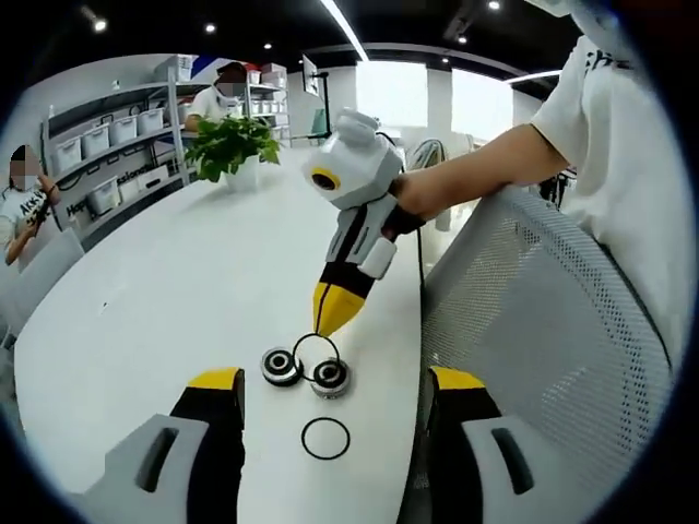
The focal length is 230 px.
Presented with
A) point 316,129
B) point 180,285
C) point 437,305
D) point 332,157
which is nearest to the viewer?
point 332,157

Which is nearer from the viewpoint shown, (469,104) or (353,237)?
(353,237)

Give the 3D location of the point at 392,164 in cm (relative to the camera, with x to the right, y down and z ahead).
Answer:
(4.0, -8.8, 18.3)

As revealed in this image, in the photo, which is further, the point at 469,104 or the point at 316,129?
the point at 469,104

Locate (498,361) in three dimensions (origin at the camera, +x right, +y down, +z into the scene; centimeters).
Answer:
(15.0, 9.4, 17.8)

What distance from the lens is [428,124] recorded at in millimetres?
4537

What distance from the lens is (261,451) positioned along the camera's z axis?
152 millimetres

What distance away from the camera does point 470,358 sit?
0.209m

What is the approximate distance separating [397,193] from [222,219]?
52.8 cm

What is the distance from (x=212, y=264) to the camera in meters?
0.394

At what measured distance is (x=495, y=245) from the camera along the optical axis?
231 millimetres

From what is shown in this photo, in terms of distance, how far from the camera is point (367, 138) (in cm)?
16.9

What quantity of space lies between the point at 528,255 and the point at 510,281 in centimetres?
3.3

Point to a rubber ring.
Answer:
[296, 346]

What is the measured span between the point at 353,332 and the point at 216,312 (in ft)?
0.653

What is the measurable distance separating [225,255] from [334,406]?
13.92 inches

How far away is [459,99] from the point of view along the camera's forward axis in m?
3.945

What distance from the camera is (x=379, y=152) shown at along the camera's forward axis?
6.86 inches
